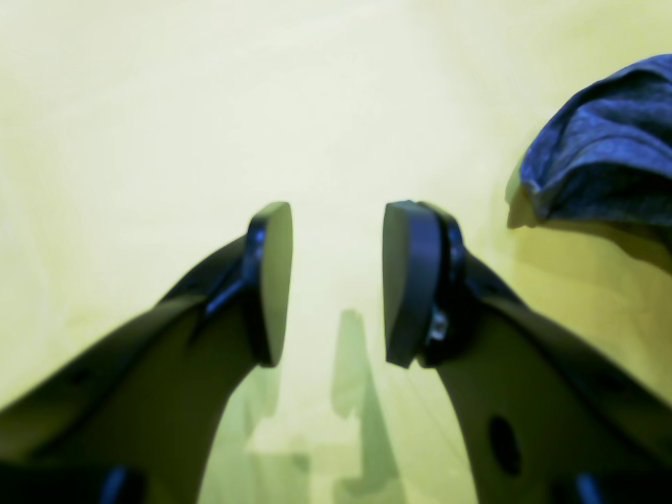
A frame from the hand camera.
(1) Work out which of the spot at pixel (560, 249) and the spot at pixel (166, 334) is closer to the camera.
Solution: The spot at pixel (166, 334) is the nearer one.
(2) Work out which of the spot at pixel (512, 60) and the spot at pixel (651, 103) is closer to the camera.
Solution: The spot at pixel (651, 103) is the nearer one.
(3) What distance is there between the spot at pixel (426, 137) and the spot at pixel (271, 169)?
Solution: Close to 8.3 centimetres.
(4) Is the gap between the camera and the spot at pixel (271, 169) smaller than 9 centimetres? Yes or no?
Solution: No
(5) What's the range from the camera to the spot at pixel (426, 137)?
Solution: Depth: 19.9 centimetres.
